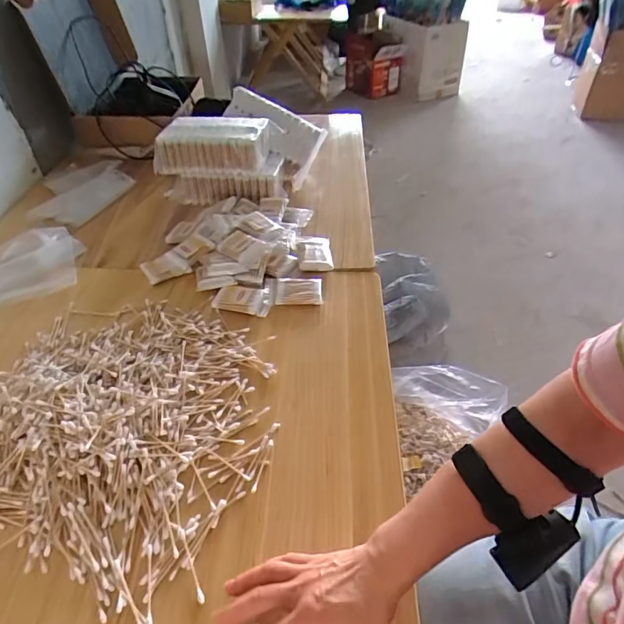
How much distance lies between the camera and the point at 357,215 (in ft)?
3.31

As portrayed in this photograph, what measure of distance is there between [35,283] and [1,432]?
334 millimetres

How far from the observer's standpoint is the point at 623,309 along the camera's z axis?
146.7 cm

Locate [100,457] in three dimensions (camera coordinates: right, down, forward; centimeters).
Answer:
(-25.3, 17.4, 54.4)

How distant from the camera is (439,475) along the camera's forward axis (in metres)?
0.41

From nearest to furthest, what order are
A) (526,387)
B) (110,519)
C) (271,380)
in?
(110,519), (271,380), (526,387)

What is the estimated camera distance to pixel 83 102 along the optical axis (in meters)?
1.25

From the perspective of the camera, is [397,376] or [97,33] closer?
[397,376]

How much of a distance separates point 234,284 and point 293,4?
83.67 inches

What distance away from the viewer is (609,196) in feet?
6.51

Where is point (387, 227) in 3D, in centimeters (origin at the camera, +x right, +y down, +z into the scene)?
(28.7, -31.9, 172.0)

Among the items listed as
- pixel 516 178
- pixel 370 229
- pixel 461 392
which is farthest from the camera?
pixel 516 178

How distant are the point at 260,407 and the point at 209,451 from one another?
9.2 centimetres

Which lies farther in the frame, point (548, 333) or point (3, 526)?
point (548, 333)

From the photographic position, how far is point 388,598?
0.38 meters

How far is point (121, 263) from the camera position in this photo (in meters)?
0.93

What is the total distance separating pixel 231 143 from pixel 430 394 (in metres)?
0.73

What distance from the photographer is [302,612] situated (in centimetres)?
38.7

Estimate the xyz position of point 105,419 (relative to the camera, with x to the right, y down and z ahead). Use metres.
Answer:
(-0.256, 0.134, 0.564)

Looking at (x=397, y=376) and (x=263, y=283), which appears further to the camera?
(x=397, y=376)

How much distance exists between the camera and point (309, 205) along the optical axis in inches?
42.06

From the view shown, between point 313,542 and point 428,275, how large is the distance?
1.10 m

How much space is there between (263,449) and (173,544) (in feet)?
0.47
